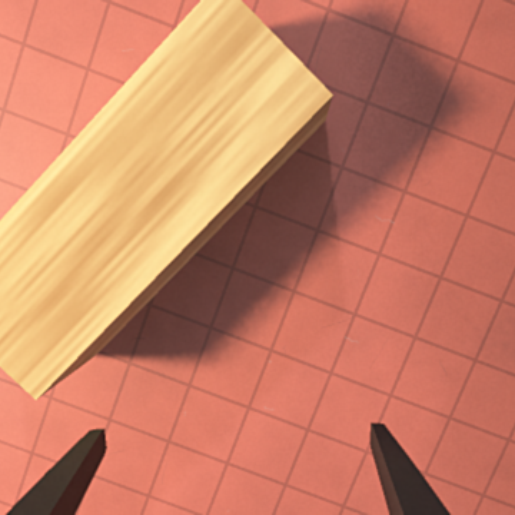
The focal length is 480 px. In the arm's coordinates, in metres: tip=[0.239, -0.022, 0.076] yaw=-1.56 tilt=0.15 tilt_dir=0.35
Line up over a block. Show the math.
Block: at (135, 195)
Spot straight below the gripper: (268, 327)
Offset right in the picture: about -0.041 m
Offset up in the picture: about 0.060 m
Picture right, in the arm's axes = (cos(yaw), sin(yaw)) = (cos(-1.56), sin(-1.56)) = (0.011, -1.000)
Picture up, in the arm's axes = (-sin(yaw), cos(yaw)) = (1.000, 0.011)
Move = offset right * picture right + offset up * picture up = -0.041 * (0.011, -1.000) + 0.060 * (1.000, 0.011) = (0.060, 0.042) m
Goal = tip + move = (0.239, -0.022) + (0.060, 0.042) = (0.299, 0.020) m
Length of the move = sqrt(0.060^2 + 0.042^2) = 0.073 m
Lined up to begin with (within 0.02 m)? 0.073 >= 0.02, so no
